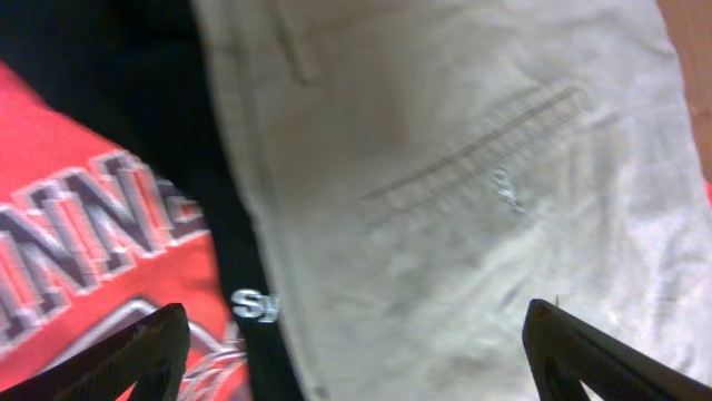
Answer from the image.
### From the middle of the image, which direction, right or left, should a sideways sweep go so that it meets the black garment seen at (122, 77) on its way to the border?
left

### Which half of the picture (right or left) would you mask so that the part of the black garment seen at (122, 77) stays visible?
right

